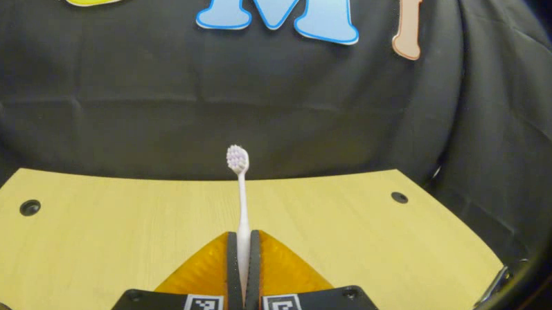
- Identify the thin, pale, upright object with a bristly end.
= It is a toothbrush.
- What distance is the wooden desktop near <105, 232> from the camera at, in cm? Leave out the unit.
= 32.4
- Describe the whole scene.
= A gripper with orange and black fingers holds a white toothbrush upright in front of a light wood-look tabletop. Behind the table hangs a dark, creased cloth, with parts of colourful letter-like shapes along the top.
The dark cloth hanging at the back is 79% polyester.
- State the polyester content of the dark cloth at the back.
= 79% polyester
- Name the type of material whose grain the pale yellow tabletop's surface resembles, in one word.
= Wood
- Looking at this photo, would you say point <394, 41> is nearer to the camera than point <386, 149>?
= Yes
